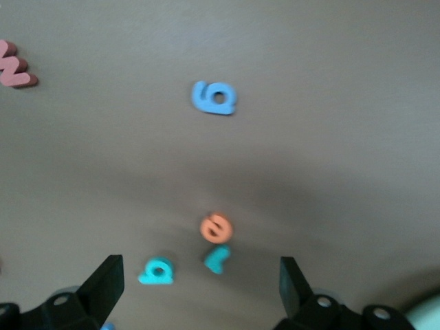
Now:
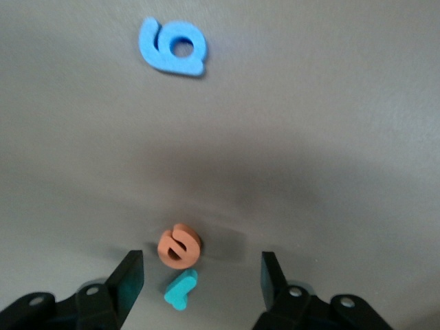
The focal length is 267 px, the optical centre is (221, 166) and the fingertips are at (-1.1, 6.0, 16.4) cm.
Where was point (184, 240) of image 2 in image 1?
[220, 223]
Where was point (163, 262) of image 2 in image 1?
[205, 237]
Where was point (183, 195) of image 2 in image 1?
[219, 192]
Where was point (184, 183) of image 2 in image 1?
[219, 184]
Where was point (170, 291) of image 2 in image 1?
[209, 259]
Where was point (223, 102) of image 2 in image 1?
[246, 130]
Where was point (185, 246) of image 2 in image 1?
[221, 227]
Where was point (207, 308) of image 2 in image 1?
[237, 274]
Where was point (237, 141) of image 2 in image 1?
[255, 155]
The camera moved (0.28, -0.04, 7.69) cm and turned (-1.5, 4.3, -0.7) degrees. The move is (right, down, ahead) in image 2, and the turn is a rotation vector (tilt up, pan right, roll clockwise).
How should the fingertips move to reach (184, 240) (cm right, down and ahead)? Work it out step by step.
Match in image 1: (220, 223)
Lens distortion: small
With the camera's turn undone = (220, 223) rotated by (1.5, -4.3, 0.7) degrees = (199, 216)
Disparity in y = 216 − 240 = -24 px
Pixels from centre = 216 − 166 = 50 px
Depth = (focal length × move down − pixels from centre × move ahead) / disparity = (267 × (-0.04) − 50 × 7.69) / (-24) = (-10.68 − 384.5) / (-24) = -395.18 / (-24) = 16.5 cm
Right of the camera = (x − centre x) × depth / focal length = (184 − 221) × 16.5 / 267 = -2.3 cm
Down from the camera = (y − centre y) × depth / focal length = (240 − 166) × 16.5 / 267 = 4.6 cm
From the fingertips = (right, down, depth) − fingertips = (-2.3, 4.6, 16.5) − (-1.1, 6.0, 16.4) = (-1.2, -1.4, 0.1) cm
Would closing now pinch that exact spot? maybe
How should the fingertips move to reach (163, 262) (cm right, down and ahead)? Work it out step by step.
Match in image 1: (205, 237)
Lens distortion: small
With the camera's turn undone = (205, 237) rotated by (1.5, -4.3, 0.7) degrees = (184, 230)
Disparity in y = 230 − 262 = -32 px
Pixels from centre = 230 − 166 = 64 px
Depth = (focal length × move down − pixels from centre × move ahead) / disparity = (267 × (-0.04) − 64 × 7.69) / (-32) = (-10.68 − 492.16) / (-32) = -502.84 / (-32) = 15.7 cm
Right of the camera = (x − centre x) × depth / focal length = (163 − 221) × 15.7 / 267 = -3.4 cm
Down from the camera = (y − centre y) × depth / focal length = (262 − 166) × 15.7 / 267 = 5.6 cm
From the fingertips = (right, down, depth) − fingertips = (-3.4, 5.6, 15.7) − (-1.1, 6.0, 16.4) = (-2.3, -0.4, -0.7) cm
Would closing now pinch that exact spot? maybe
